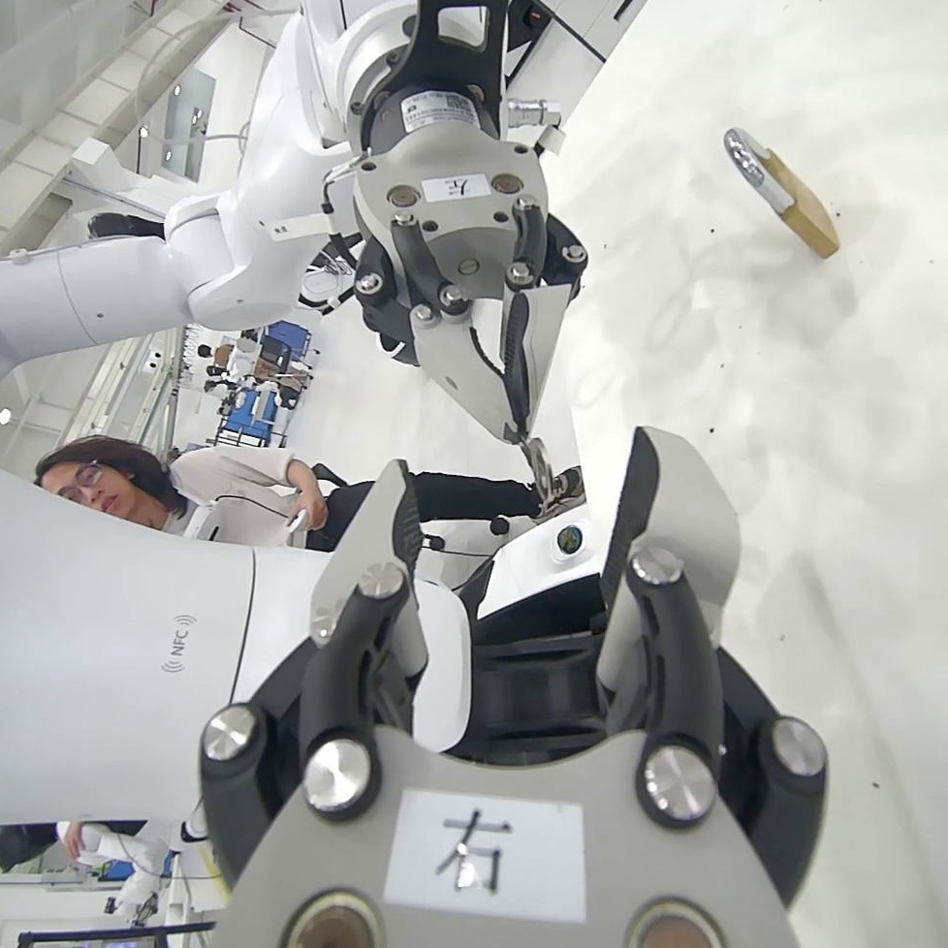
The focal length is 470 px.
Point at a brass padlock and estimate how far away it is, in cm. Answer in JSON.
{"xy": [795, 201], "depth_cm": 18.0}
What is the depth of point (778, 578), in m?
0.184
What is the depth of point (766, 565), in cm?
19.0
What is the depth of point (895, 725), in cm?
13.9
